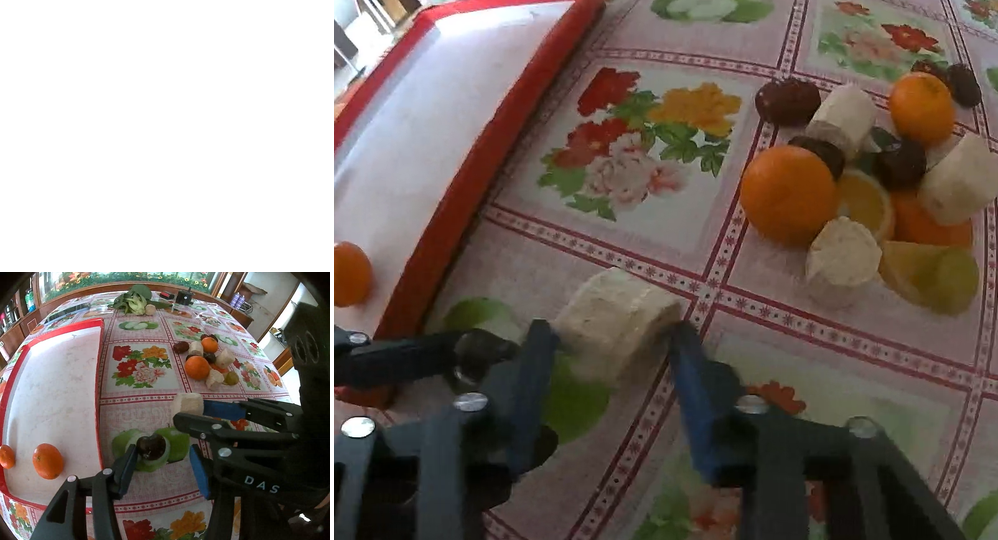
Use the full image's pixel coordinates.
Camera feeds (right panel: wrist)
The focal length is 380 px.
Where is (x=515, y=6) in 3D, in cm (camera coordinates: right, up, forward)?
(-11.6, 21.4, 23.8)

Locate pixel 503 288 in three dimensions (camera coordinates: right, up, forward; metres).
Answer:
(-0.071, -0.009, 0.157)

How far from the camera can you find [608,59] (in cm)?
20.5

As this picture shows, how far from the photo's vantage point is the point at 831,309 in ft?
0.435

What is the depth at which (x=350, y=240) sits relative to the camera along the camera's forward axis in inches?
7.30

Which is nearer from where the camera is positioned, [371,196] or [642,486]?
[642,486]

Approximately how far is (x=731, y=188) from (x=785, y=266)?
0.041 m

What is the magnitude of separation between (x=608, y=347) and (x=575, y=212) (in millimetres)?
78

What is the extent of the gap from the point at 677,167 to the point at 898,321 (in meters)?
0.114

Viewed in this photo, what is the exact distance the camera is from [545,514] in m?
0.118

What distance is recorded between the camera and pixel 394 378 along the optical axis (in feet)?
0.376

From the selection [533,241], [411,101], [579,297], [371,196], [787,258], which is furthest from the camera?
[411,101]

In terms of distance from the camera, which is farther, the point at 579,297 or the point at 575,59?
the point at 575,59

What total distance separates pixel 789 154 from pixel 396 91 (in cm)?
32.4

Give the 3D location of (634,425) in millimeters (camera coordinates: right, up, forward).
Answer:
(-10, -55, 128)

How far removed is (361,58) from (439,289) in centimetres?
359.3

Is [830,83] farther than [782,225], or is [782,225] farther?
[830,83]

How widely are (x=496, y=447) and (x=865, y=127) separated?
0.165m

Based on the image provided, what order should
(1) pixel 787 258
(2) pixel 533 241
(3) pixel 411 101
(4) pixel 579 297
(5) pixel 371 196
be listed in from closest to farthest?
(4) pixel 579 297 → (1) pixel 787 258 → (2) pixel 533 241 → (5) pixel 371 196 → (3) pixel 411 101

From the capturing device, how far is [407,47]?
25.0 cm

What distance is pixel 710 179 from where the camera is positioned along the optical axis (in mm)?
161

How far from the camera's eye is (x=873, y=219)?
0.142 meters

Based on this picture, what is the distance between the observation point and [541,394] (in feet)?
0.285
